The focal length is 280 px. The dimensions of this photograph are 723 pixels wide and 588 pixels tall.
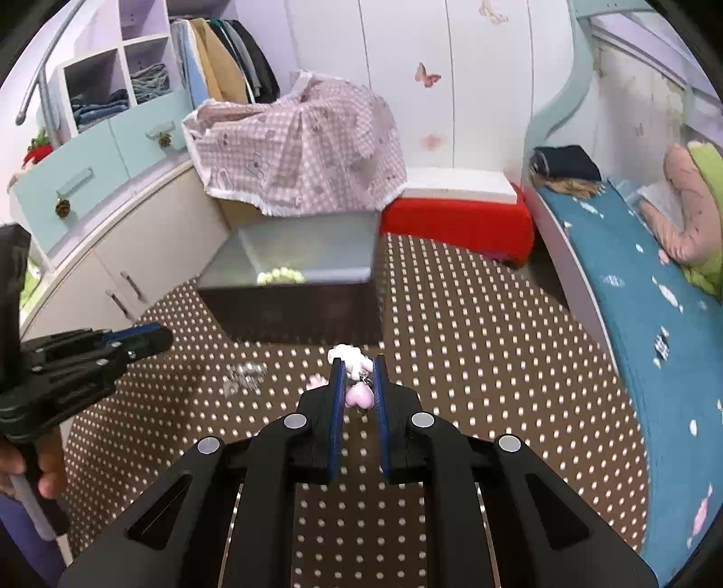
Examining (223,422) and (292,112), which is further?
(292,112)

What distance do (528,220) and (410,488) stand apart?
4.015 ft

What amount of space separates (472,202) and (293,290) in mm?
1115

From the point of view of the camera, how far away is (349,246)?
0.196m

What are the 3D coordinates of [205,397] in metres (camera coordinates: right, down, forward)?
(-0.126, 0.081, 0.200)

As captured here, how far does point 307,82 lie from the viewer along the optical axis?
97.5 centimetres

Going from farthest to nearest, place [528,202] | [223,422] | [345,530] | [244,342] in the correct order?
1. [528,202]
2. [244,342]
3. [223,422]
4. [345,530]

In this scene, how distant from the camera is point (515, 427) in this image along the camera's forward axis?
0.488 ft

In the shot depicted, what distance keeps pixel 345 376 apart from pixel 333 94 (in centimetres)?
116.0

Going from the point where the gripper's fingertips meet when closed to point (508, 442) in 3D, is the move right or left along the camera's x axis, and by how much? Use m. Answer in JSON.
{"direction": "right", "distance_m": 0.042}

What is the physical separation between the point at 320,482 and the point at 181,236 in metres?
0.940

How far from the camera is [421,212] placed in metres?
1.141

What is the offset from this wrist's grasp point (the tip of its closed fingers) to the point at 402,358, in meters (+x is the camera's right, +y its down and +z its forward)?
(0.033, 0.006, 0.075)

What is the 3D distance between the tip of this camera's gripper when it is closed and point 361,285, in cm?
6.2

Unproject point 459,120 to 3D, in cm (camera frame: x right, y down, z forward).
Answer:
(50.0, -87.7, 108.6)

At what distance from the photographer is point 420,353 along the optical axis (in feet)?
0.668

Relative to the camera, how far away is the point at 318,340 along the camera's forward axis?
0.219 m

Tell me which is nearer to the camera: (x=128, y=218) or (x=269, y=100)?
(x=128, y=218)

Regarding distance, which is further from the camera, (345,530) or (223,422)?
(223,422)

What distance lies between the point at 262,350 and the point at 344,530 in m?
0.157

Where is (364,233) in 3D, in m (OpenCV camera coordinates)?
(0.006, -0.051, 0.207)

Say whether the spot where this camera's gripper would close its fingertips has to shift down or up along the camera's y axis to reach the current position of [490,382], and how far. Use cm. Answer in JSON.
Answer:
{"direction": "down", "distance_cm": 2.1}

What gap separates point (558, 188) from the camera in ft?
2.955

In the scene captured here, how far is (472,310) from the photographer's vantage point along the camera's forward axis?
0.223m

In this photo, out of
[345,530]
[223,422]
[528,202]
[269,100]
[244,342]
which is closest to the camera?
[345,530]

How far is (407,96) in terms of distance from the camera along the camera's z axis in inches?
41.88
